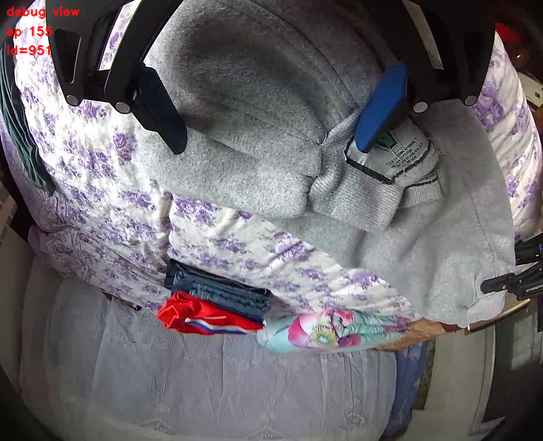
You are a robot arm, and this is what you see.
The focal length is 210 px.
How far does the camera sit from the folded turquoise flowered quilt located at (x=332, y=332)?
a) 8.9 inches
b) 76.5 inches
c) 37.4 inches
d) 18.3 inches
d)
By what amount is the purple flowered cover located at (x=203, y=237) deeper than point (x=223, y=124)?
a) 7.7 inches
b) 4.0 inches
a)
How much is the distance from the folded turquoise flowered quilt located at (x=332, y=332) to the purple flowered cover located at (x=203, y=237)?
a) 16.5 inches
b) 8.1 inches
a)
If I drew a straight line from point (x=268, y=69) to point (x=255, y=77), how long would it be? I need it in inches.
0.3 inches
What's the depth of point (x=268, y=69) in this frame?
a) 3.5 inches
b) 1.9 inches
a)
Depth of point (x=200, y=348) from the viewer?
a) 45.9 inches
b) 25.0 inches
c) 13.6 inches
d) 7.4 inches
b)
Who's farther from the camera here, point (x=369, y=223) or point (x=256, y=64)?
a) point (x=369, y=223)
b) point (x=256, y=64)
a)
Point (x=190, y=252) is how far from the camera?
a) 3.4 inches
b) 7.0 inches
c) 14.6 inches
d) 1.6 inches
c)
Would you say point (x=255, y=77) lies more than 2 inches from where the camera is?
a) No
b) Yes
b)
